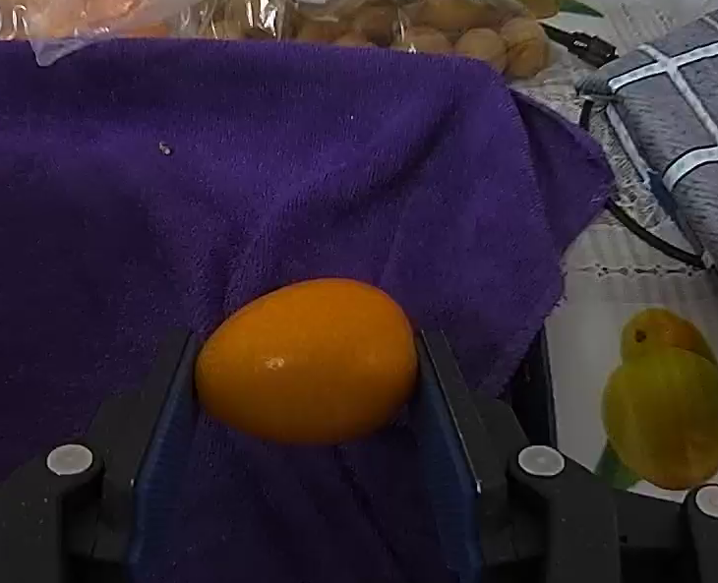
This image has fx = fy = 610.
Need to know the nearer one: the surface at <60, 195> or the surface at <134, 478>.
The surface at <134, 478>
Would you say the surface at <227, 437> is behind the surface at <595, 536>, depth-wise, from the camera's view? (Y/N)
Y
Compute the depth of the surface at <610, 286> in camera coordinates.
0.199 m
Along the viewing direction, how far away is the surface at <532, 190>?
0.173 m
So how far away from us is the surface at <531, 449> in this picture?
0.084 m
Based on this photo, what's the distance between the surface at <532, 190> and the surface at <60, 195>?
0.162 m
